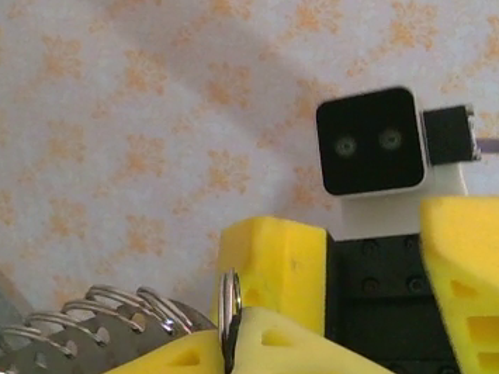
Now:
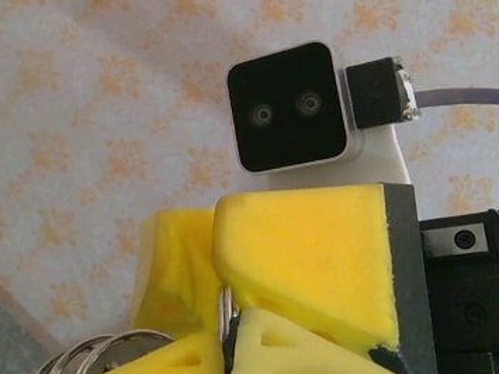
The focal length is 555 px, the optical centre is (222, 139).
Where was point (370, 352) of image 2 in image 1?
moved
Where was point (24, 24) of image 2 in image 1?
[53, 10]
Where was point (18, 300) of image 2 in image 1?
[20, 288]
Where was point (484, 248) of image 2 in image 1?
moved
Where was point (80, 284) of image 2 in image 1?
[85, 278]
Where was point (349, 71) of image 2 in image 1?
moved
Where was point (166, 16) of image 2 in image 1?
[199, 14]
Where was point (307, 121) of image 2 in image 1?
moved
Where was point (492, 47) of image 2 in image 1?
out of view
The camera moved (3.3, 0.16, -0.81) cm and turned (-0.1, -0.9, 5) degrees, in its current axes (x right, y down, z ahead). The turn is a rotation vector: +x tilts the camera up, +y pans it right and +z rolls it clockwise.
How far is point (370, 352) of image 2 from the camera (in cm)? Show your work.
In image 1: it moved, so can't triangulate
Depth by eye ≈ 9.9 cm
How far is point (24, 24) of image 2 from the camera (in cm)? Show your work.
In image 1: (53, 10)
Lens distortion: small
With the camera's turn undone = (53, 10) rotated by (0.1, 0.9, -5) degrees = (52, 24)
Parallax in x = 52 − 24 = 28 px
Pixels from centre = 52 − 222 = -170 px
Depth = (focal length × move right − pixels from centre × move ahead) ÷ parallax = (555 × 3.3 − (-170) × (-0.81)) ÷ 28 = (1831.5 − 137.7) ÷ 28 = 1693.8 ÷ 28 = 60.5 cm
